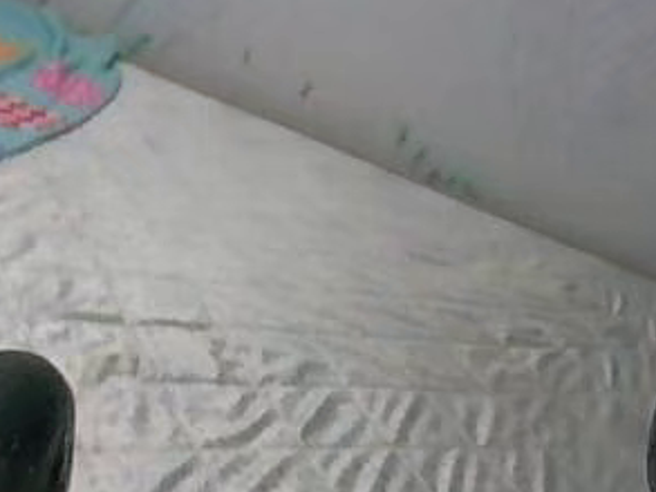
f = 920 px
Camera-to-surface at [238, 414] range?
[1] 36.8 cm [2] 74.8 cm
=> [2] 74.8 cm
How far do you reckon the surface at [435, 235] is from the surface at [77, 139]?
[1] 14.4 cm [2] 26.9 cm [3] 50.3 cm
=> [3] 50.3 cm
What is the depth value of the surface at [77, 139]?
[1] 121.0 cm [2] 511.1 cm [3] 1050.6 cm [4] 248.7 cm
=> [1] 121.0 cm
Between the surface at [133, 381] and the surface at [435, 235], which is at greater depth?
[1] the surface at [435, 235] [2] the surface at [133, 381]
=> [1] the surface at [435, 235]
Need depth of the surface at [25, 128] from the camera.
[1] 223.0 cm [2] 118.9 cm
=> [2] 118.9 cm
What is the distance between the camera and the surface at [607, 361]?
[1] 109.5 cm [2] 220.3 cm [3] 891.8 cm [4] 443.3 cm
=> [1] 109.5 cm
